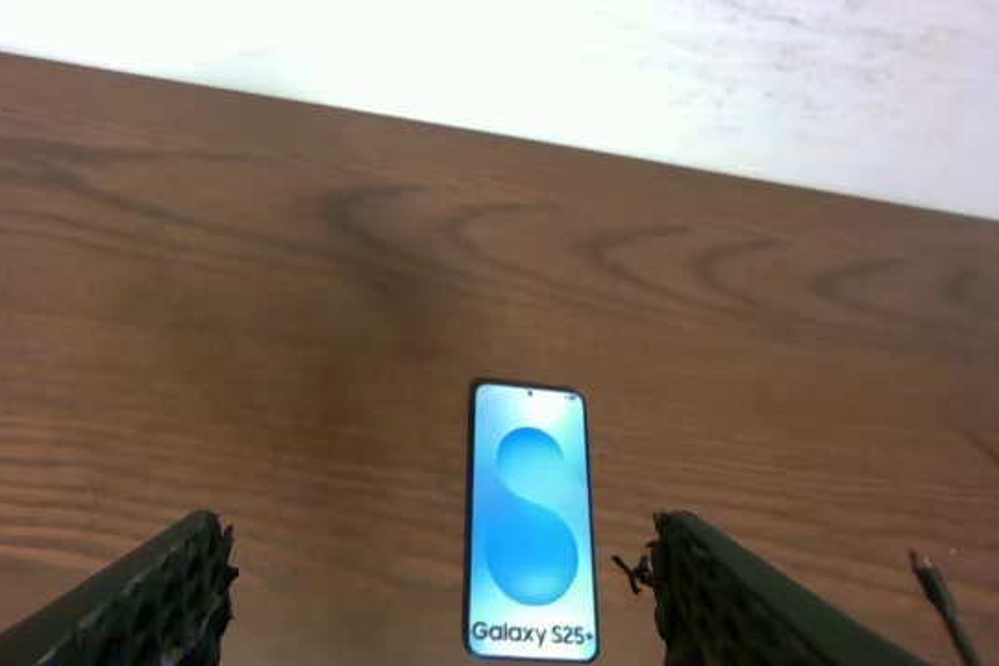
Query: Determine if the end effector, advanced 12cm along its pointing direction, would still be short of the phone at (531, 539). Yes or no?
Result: Yes
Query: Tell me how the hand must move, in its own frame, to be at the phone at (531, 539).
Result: Right: 2.2in, down: 7.3in, forward: 7.4in
